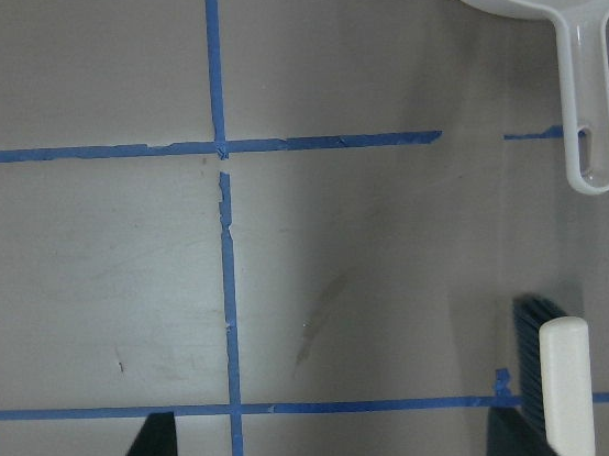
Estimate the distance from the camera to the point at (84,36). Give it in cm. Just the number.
41.8
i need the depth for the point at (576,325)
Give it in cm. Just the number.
40.1
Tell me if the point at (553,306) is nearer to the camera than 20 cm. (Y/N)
N
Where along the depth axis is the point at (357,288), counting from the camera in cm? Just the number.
44.9
